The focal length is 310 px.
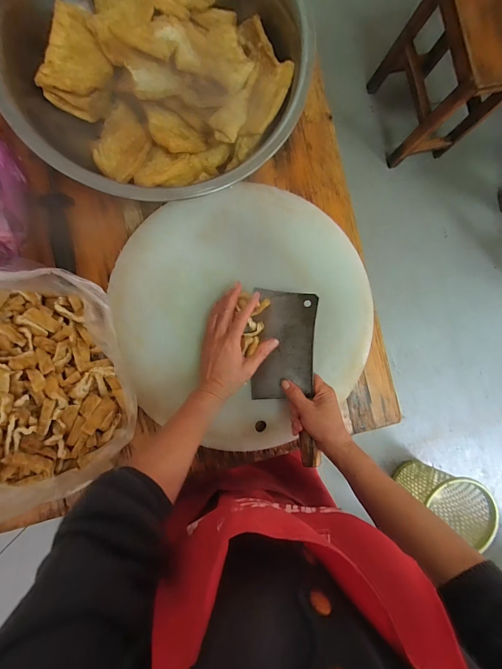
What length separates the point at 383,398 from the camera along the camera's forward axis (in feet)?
1.756

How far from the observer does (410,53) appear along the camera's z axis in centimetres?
113.6

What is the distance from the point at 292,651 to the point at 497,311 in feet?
5.659

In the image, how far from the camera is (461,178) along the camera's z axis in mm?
1478

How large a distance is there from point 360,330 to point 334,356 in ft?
0.193

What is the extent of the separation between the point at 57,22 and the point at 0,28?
3.05 inches

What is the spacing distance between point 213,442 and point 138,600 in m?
0.254

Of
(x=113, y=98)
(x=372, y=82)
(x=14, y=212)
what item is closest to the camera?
(x=14, y=212)

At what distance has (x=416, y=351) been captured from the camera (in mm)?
1388

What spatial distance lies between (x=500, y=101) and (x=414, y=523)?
1.535 meters

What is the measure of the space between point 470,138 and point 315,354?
1482 mm

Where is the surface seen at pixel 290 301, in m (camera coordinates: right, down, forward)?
(0.061, -0.051, 0.476)

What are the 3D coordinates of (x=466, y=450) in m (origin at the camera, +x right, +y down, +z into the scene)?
(0.959, 0.514, 1.402)

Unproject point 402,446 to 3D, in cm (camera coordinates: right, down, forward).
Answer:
(67.1, 49.8, 139.2)

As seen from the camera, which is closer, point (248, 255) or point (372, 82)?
point (248, 255)

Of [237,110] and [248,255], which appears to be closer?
[237,110]

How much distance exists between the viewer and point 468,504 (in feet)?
3.782

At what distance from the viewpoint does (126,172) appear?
427 millimetres

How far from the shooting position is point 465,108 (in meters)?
1.227

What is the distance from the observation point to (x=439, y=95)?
127.7 cm

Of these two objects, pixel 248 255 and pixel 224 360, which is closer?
pixel 224 360

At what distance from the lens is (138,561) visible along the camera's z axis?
250 millimetres

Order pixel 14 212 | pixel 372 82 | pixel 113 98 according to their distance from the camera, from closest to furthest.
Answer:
pixel 14 212 < pixel 113 98 < pixel 372 82
